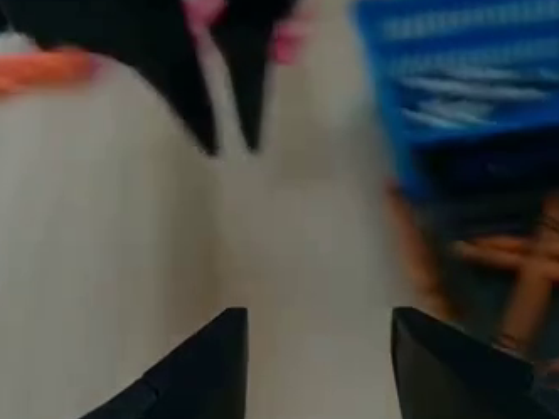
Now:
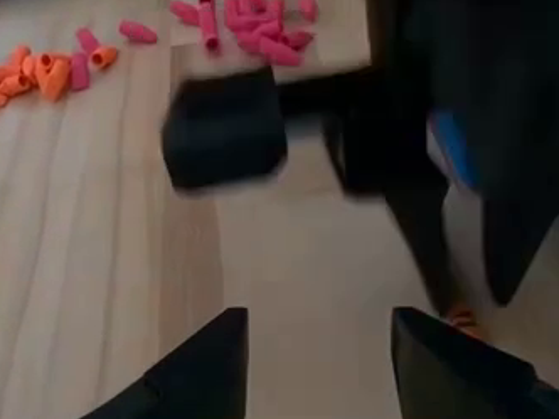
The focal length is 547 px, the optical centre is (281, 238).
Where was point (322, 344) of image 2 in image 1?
[311, 307]
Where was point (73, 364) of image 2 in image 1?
[99, 324]
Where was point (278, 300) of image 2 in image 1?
[274, 270]
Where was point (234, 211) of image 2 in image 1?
[235, 192]
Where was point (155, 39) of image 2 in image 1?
hidden
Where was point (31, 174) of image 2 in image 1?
[49, 156]
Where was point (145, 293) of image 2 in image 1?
[159, 264]
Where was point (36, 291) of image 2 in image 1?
[62, 262]
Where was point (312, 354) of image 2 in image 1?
[303, 315]
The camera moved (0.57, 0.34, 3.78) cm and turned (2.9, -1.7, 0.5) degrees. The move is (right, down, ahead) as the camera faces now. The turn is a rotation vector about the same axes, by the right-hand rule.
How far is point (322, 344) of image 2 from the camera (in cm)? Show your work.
In image 1: (311, 307)
Lens distortion: small
Without the rotation = (311, 307) rotated by (-2.9, 1.7, -0.5) degrees = (328, 335)
Shift in y = 335 - 344 = -9 px, too small to triangulate
Depth by eye ~ 21.0 cm
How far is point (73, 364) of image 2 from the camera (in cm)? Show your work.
In image 1: (99, 324)
Lens distortion: small
Without the rotation = (99, 324) rotated by (-2.9, 1.7, -0.5) degrees = (116, 353)
Shift in x = 116 - 73 = 43 px
Pixels from centre = 116 - 281 = -165 px
Depth = (focal length * move right - pixels from centre * move ahead) / shift = (547 * 0.57 - (-165) * 3.78) / 43 = (311.79 - (-623.7)) / 43 = 935.49 / 43 = 21.8 cm
